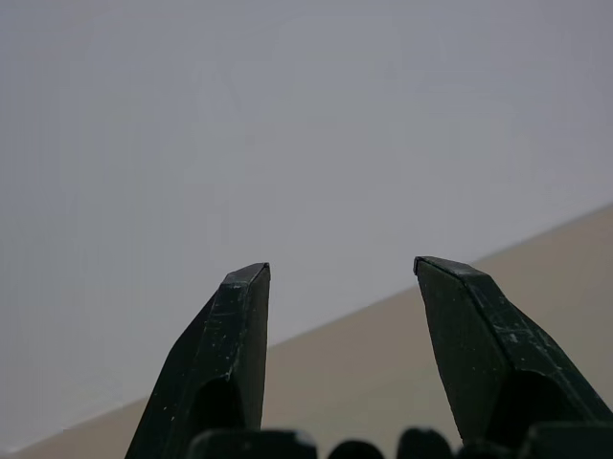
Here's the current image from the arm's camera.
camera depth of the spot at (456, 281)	7.9 centimetres.
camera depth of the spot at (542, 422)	6.2 centimetres.
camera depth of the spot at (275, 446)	5.4 centimetres.
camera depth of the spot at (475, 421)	7.0 centimetres.
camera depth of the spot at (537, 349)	6.3 centimetres.
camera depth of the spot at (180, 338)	6.7 centimetres.
